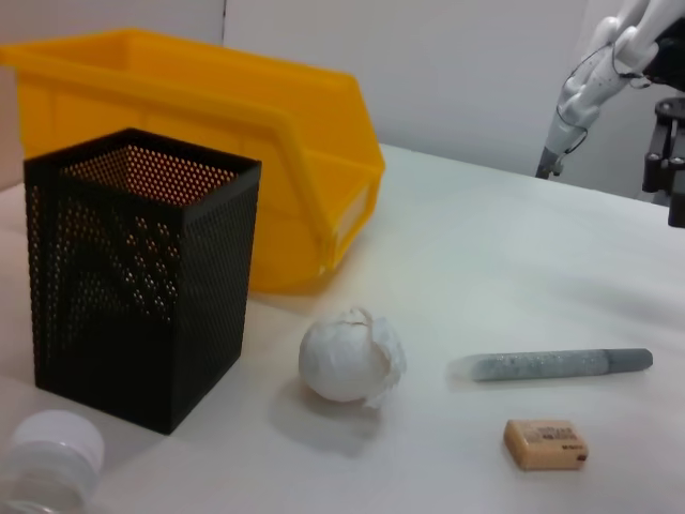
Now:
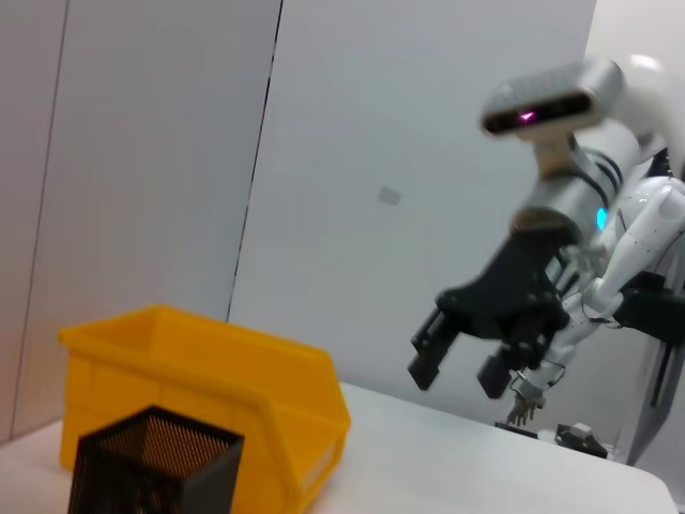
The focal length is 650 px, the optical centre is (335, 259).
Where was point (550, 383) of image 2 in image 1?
[567, 151]
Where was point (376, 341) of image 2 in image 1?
[399, 88]
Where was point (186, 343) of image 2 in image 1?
[172, 75]
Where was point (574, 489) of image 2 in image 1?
[635, 236]
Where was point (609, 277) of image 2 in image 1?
[645, 26]
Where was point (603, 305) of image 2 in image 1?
[635, 58]
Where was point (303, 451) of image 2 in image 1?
[328, 201]
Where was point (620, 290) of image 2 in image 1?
[655, 41]
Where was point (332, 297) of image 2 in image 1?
[345, 35]
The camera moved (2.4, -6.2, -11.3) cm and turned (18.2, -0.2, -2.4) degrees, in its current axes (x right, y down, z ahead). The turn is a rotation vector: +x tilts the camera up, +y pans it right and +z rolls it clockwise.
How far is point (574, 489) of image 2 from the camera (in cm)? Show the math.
In image 1: (635, 236)
Lens distortion: small
Corrected for the turn = (635, 236) rotated by (-18.2, 0.2, 2.4) degrees = (647, 461)
Disparity in x = 647 - 574 = 73 px
Pixels from centre = 647 - 335 = 312 px
Depth = (focal length × move right - pixels from centre × move ahead) / disparity = (650 × 2.4 - 312 × (-11.3)) / 73 = (1560 - (-3525.6)) / 73 = 5085.6 / 73 = 69.7 cm
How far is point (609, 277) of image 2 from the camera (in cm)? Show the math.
In image 1: (645, 26)
Lens distortion: small
Corrected for the turn = (645, 26) rotated by (-18.2, 0.2, 2.4) degrees = (635, 254)
Disparity in x = 635 - 609 = 26 px
Pixels from centre = 635 - 335 = 300 px
Depth = (focal length × move right - pixels from centre × move ahead) / disparity = (650 × 2.4 - 300 × (-11.3)) / 26 = (1560 - (-3390)) / 26 = 4950 / 26 = 190.4 cm
